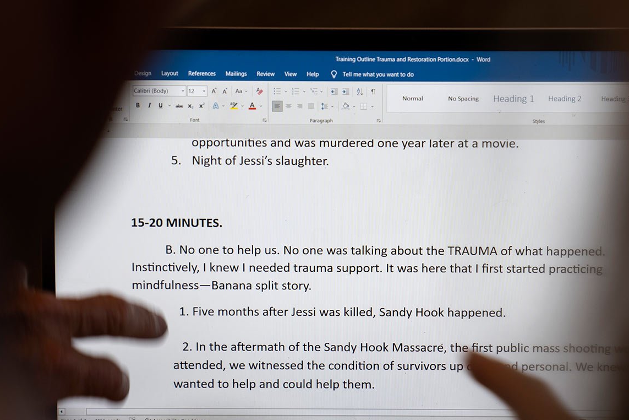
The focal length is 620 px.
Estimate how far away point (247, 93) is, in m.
0.30
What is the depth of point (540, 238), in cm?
29.6
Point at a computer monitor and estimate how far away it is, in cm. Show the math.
Location: (354, 236)
Endpoints: (49, 285), (623, 186)
Size in the image = √((623 − 49)² + (285 − 186)²) = 582 px
Physical size ≈ 28.0 cm
Depth = focal length × physical size / size in the image = 620 × 28.0 / 582 = 29.8 cm
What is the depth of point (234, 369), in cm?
30.3
